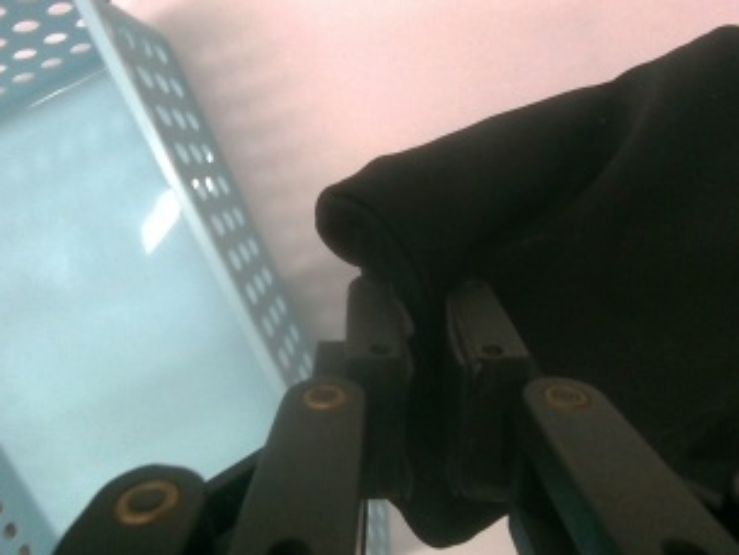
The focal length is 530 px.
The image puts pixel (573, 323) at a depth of 161 mm.
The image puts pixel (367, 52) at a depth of 236 mm.
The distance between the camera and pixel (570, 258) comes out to 162 mm.
